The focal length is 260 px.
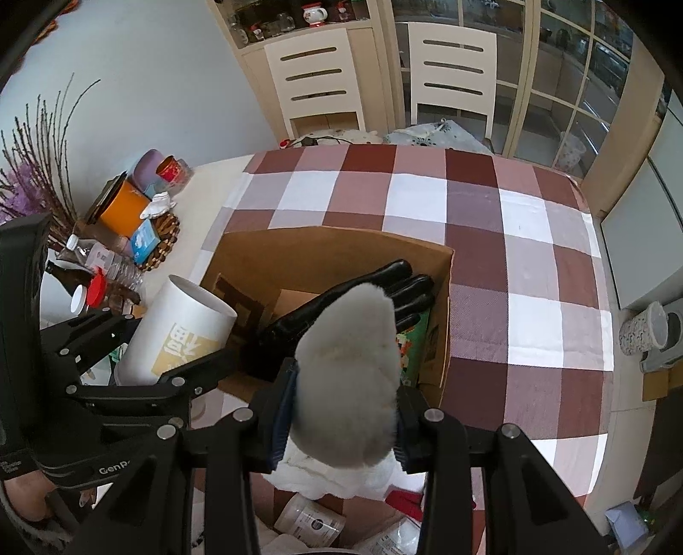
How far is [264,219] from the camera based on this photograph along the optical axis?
1.446ft

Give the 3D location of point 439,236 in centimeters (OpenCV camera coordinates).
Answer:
(14.5, -7.6, 35.5)

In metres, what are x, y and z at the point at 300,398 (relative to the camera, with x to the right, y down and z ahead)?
(-0.015, 0.042, 0.095)

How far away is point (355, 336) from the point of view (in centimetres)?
11.0

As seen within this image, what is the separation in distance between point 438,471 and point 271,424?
0.050 meters

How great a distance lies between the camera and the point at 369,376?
3.75 inches

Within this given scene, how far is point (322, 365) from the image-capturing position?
10.0 centimetres

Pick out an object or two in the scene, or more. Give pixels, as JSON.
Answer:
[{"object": "small labelled jar", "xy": [310, 521]}, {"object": "white crumpled cloth", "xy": [342, 474]}, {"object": "glossy black rubber glove", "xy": [389, 288]}]

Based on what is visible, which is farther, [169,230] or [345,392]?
[169,230]

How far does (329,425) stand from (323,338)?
0.039 meters

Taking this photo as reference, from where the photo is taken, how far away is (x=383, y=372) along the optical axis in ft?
0.323

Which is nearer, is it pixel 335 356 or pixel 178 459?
pixel 178 459

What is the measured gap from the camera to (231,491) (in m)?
0.042

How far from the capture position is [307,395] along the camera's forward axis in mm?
94

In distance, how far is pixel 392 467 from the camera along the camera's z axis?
0.245 metres

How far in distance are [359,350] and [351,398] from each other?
22mm

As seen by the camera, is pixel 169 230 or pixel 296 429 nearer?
pixel 296 429

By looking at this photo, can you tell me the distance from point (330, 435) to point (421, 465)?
0.116ft
